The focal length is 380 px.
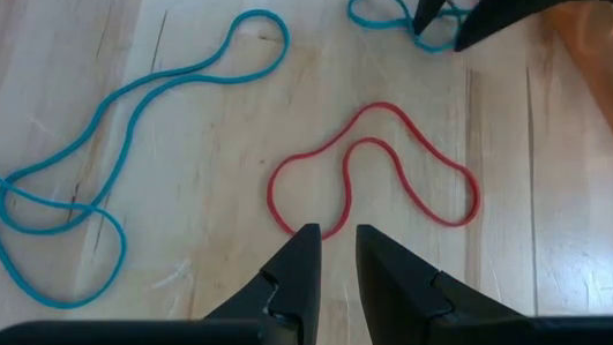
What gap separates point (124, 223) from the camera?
0.512ft

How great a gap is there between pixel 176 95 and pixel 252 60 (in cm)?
4.0

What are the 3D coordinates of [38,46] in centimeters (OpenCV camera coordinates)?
(-11.5, -5.4, 16.3)

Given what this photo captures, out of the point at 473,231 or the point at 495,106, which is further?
the point at 495,106

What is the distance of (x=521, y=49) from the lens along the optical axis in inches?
9.18

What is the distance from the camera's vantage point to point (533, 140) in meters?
0.221

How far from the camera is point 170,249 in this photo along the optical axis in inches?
6.23

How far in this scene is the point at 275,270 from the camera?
0.243 ft

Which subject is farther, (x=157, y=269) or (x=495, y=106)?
(x=495, y=106)

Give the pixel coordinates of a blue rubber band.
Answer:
(357, 9)

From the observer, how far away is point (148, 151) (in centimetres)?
16.5

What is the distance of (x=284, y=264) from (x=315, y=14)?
0.530ft

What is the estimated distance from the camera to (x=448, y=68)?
0.216m

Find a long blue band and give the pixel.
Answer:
(176, 79)

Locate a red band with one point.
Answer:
[371, 109]

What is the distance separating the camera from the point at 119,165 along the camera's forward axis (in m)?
0.160

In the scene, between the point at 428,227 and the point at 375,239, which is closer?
the point at 375,239

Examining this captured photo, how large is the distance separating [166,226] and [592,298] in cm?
23.1

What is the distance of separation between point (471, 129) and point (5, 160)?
22.2cm

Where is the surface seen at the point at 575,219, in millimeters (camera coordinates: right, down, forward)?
(158, 28, 216)
